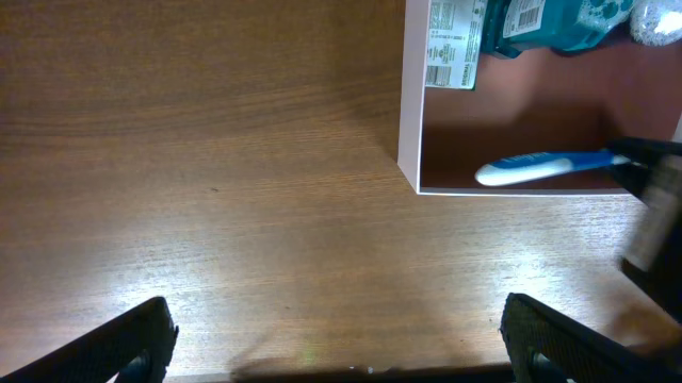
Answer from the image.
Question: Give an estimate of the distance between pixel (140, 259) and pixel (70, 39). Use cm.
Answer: 22.5 centimetres.

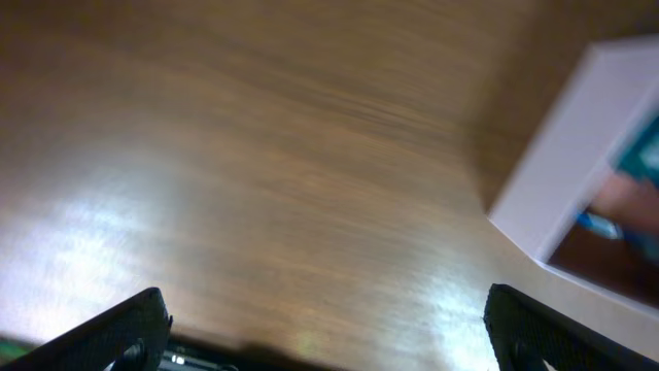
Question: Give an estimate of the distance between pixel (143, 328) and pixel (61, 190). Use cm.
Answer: 36.9 centimetres.

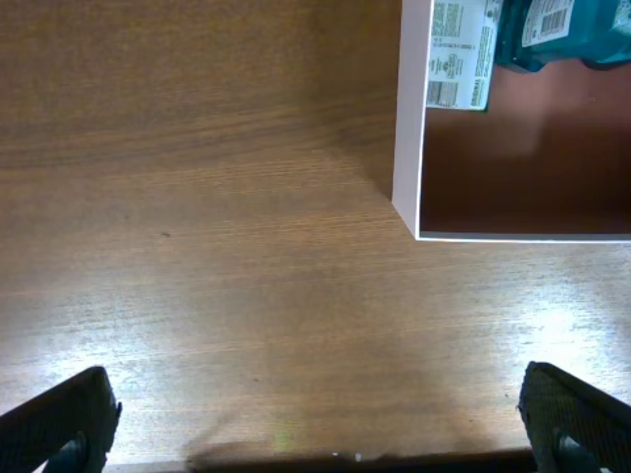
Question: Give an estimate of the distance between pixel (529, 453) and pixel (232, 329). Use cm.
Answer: 31.9 centimetres.

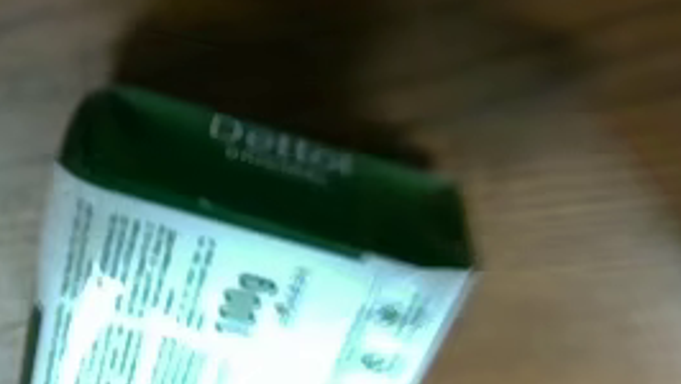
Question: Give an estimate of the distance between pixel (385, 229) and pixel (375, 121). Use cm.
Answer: 2.6 centimetres.

